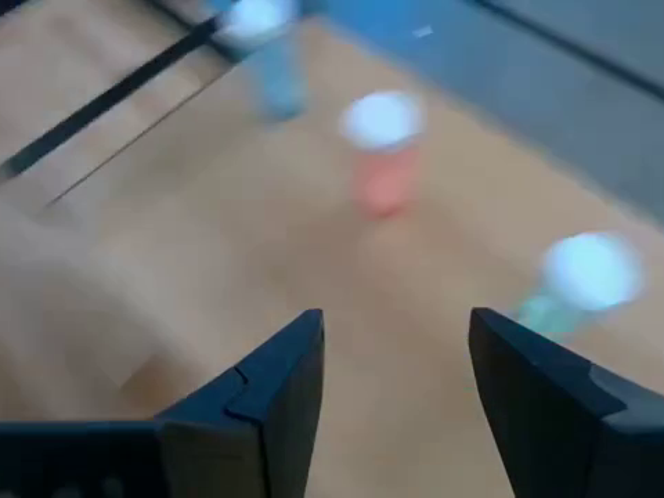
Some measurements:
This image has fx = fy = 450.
<question>Within the camera frame, is the pink white-capped medicine bottle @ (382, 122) situated up or down from the white cap @ (591, 262)? Format: JSON</question>
<answer>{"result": "up"}</answer>
<question>Reply with right or left: which side of the white cap @ (591, 262) is the pink white-capped medicine bottle on in the image? Format: JSON</question>
<answer>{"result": "left"}</answer>
